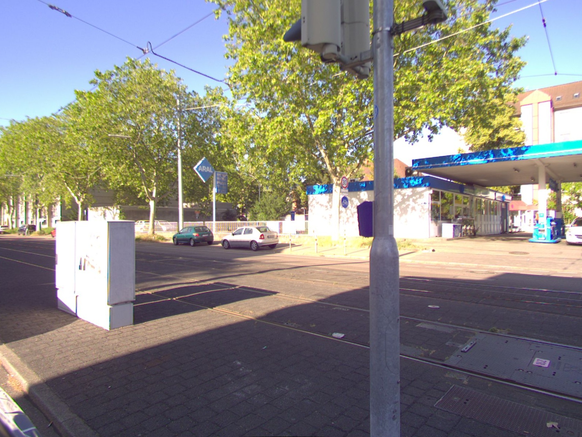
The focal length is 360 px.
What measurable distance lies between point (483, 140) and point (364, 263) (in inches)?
1731

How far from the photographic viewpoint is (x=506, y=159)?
19.9 m

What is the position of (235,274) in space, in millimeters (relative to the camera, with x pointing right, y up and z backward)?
(-1469, -1440, -9683)

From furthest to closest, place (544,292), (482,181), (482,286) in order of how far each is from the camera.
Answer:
(482,181), (482,286), (544,292)

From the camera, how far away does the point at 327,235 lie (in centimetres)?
2289

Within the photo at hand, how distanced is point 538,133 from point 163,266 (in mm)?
55324

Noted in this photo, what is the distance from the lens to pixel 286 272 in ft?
32.5

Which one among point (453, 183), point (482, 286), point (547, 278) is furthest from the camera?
point (453, 183)

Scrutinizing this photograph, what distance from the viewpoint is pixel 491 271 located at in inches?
436

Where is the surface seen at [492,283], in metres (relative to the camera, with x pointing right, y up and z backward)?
(4.37, -1.38, -7.95)

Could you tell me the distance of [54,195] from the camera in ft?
155

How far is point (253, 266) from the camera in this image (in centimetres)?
1164

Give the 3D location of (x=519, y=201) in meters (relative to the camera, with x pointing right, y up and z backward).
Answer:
(30.82, 2.22, -49.23)

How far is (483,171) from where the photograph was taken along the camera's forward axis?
24.5m

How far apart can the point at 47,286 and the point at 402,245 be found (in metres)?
15.5

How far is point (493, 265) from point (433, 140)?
9659 mm

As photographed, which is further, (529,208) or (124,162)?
(529,208)

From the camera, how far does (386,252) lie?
58.4 feet

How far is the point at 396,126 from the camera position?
1914mm

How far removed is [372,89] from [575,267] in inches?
542

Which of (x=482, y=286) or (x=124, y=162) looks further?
(x=124, y=162)

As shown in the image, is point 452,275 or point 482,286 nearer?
point 482,286

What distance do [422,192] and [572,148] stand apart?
25.3 ft
